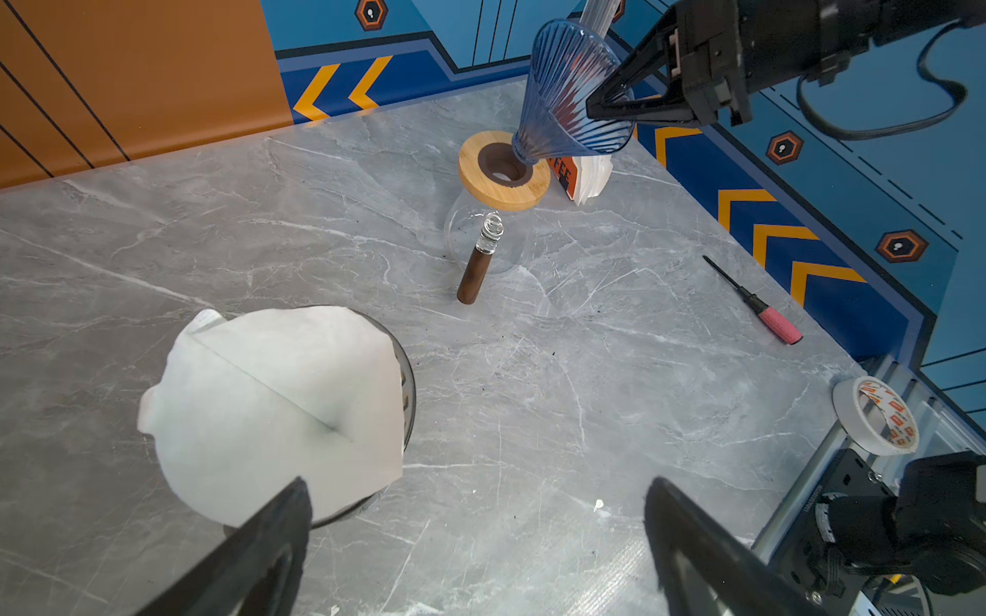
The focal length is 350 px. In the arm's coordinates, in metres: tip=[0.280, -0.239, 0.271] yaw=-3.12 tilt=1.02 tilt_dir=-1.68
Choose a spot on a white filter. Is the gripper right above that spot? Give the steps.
White filter: at (275, 401)
Spot straight below the gripper: (418, 516)
Error right in the image ≈ -0.096 m
Error up in the image ≈ 0.054 m
Image right, in the arm's axes = (cos(yaw), sin(yaw)) = (cos(-3.12), sin(-3.12)) = (-1.000, -0.022)
Image up, in the arm's axes = (-sin(yaw), cos(yaw)) = (0.022, -1.000)
Move = error right × image right + error up × image up = -0.096 × (-1.000, -0.022) + 0.054 × (0.022, -1.000) = (0.097, -0.052) m
Goal = tip + move = (0.280, -0.239) + (0.097, -0.052) = (0.377, -0.291) m
Length of the move = √(0.097² + (-0.052)²) = 0.110 m
Lined up (within 0.02 m)? 0.110 ≥ 0.02, so no
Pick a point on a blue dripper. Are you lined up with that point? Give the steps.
Blue dripper: at (573, 60)
Spot straight below the gripper: (418, 516)
Error right in the image ≈ 0.082 m
Error up in the image ≈ 0.282 m
Image right, in the arm's axes = (cos(yaw), sin(yaw)) = (cos(-3.12), sin(-3.12)) = (-1.000, -0.022)
Image up, in the arm's axes = (-sin(yaw), cos(yaw)) = (0.022, -1.000)
Move = error right × image right + error up × image up = 0.082 × (-1.000, -0.022) + 0.282 × (0.022, -1.000) = (-0.076, -0.284) m
Goal = tip + move = (0.280, -0.239) + (-0.076, -0.284) = (0.204, -0.523) m
Length of the move = √((-0.076)² + (-0.284)²) = 0.294 m
Lined up (within 0.02 m)? 0.294 ≥ 0.02, so no
